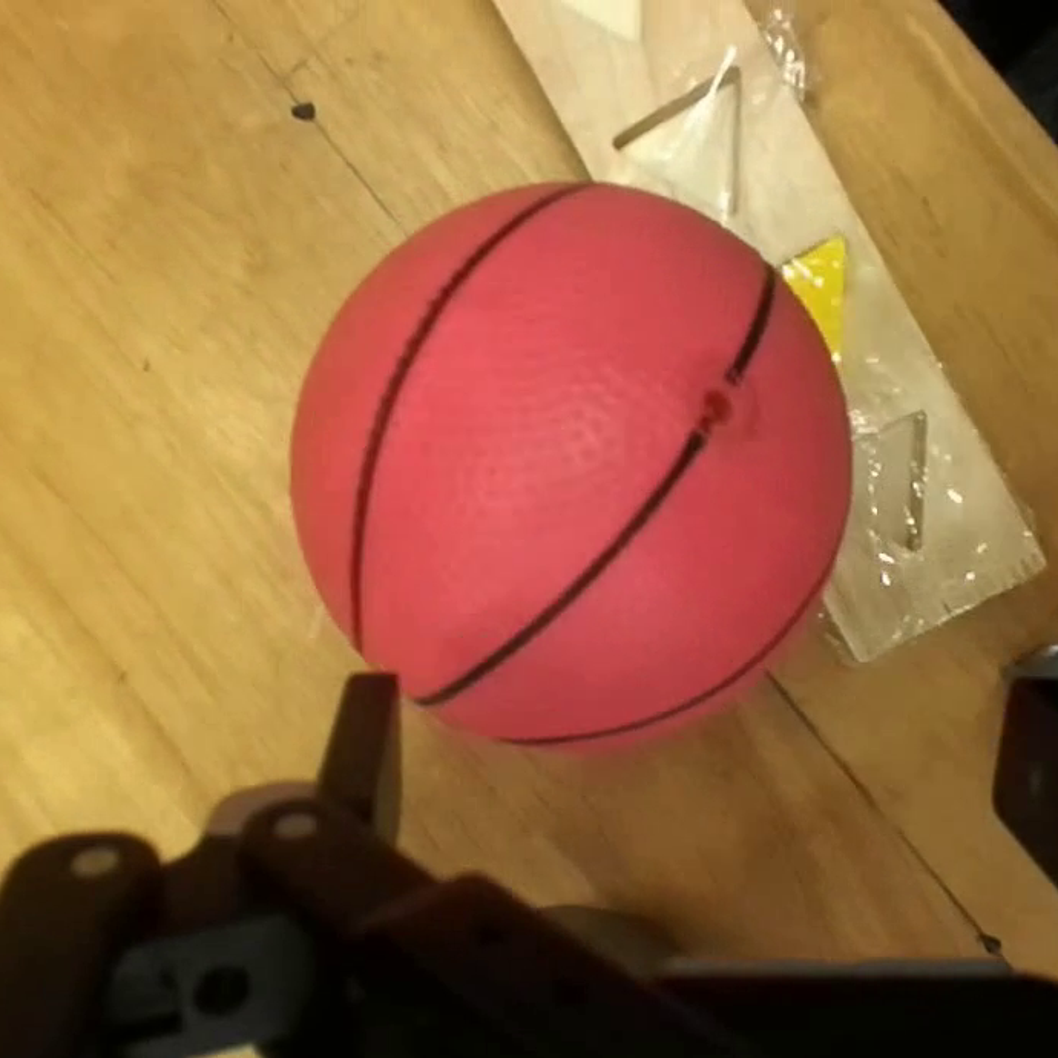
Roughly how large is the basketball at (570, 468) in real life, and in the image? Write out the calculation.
True size ≈ 10.5 cm
Edges: (570, 184), (570, 744)
Size in pixels = 744 - 184 = 560 px
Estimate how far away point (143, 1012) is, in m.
0.107
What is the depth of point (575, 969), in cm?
8.7
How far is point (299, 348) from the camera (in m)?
0.310
